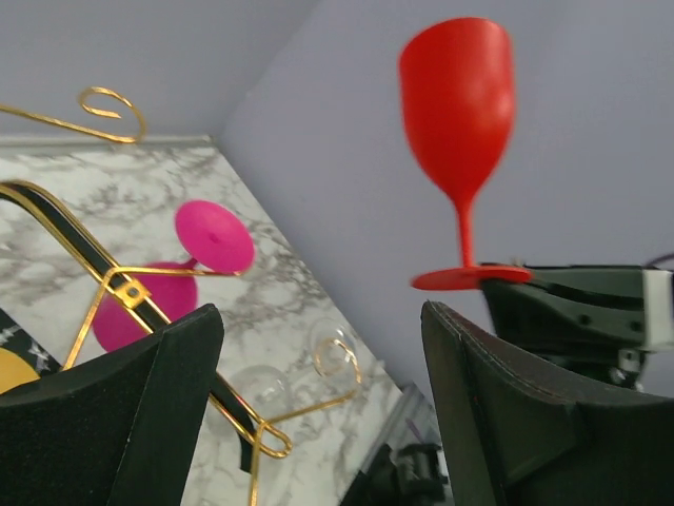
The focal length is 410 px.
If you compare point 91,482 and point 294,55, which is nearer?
point 91,482

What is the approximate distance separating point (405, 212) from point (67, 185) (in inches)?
23.44

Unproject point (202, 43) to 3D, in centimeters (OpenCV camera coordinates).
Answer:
(-24.3, -37.7, 71.9)

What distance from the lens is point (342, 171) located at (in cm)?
88.9

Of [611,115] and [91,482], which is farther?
[611,115]

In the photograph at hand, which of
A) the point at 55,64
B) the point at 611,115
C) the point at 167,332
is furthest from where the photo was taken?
the point at 611,115

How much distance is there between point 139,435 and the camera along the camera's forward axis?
0.285ft

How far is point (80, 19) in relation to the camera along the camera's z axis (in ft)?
1.770

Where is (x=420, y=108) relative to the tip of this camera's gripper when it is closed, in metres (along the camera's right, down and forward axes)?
(0.060, -0.117, 0.122)

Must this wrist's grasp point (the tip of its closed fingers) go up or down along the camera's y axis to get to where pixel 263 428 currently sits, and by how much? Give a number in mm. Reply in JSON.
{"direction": "down", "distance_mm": 102}

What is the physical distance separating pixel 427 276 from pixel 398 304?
2.162 feet

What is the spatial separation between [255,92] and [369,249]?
439mm

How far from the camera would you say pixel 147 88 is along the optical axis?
0.722 metres

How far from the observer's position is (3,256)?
502 mm

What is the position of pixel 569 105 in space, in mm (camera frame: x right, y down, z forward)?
(374, -250, 669)

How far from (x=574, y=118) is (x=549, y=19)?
0.528 ft

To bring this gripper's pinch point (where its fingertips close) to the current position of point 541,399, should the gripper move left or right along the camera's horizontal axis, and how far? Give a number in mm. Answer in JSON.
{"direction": "right", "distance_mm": 38}

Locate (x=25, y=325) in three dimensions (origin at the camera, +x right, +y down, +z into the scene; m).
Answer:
(-0.368, 0.078, 0.477)

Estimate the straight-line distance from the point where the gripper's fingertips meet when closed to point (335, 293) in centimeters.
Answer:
82.0

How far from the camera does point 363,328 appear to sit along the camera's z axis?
37.81 inches

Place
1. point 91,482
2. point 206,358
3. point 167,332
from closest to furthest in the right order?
point 91,482 → point 167,332 → point 206,358

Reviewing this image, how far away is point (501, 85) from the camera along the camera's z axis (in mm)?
259

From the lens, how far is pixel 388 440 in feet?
2.606

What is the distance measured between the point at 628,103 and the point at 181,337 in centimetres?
76.1

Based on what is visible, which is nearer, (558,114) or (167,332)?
(167,332)

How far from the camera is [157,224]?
70.5 centimetres

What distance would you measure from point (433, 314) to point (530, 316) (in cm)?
20.4
